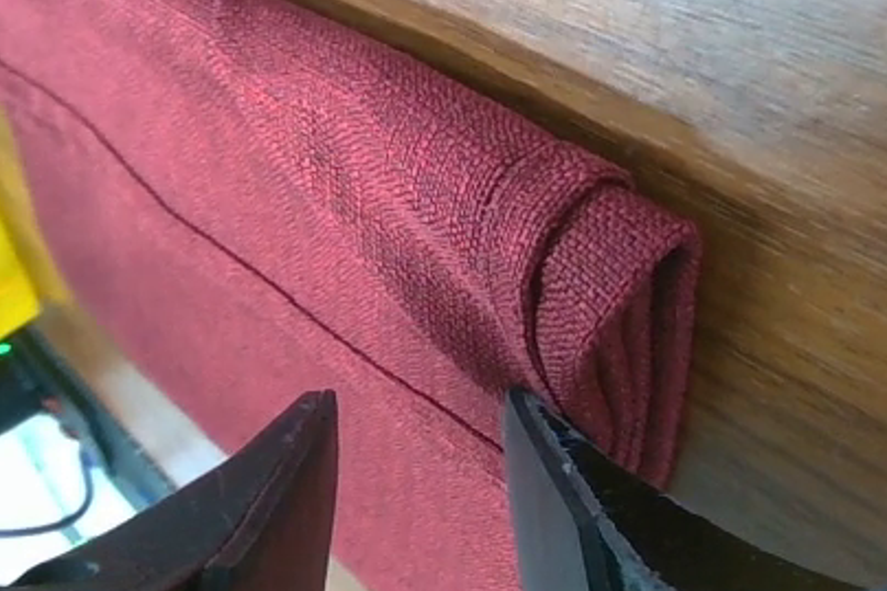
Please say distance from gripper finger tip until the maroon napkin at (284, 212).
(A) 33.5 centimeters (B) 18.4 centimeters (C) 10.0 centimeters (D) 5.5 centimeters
(D) 5.5 centimeters
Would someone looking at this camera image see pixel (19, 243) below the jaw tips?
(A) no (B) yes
(A) no
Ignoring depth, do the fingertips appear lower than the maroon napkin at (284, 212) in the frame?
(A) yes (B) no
(A) yes
